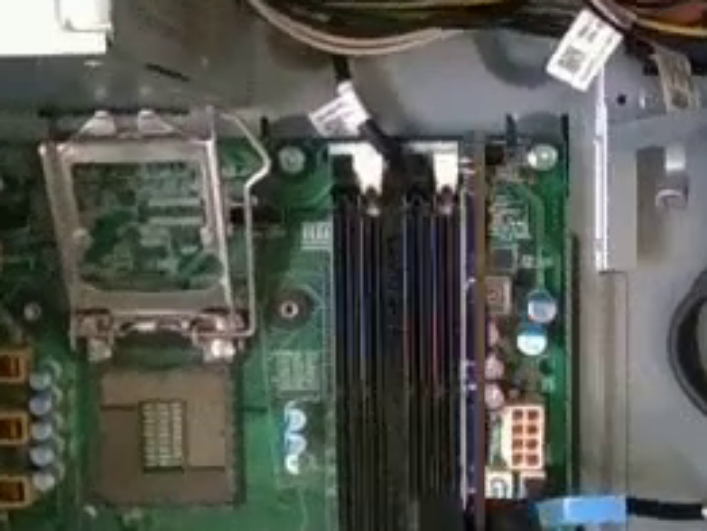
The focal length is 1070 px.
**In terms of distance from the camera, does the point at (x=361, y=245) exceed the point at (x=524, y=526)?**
Yes.

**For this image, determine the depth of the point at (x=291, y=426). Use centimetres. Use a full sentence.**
Looking through the camera, the point at (x=291, y=426) is about 31 cm away.

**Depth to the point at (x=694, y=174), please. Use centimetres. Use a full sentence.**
The distance between the lens and the point at (x=694, y=174) is 32 cm.

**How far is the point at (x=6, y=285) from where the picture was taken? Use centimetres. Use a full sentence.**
The estimated depth of the point at (x=6, y=285) from the camera is 31 cm.

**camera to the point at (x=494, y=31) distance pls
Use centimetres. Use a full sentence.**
The camera is separated from the point at (x=494, y=31) by 31 cm.

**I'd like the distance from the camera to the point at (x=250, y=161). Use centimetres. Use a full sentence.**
The picture puts the point at (x=250, y=161) at a depth of 30 cm.

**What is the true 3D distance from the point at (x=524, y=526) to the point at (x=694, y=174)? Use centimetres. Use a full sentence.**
The vector from the point at (x=524, y=526) to the point at (x=694, y=174) has a length of 19 cm.

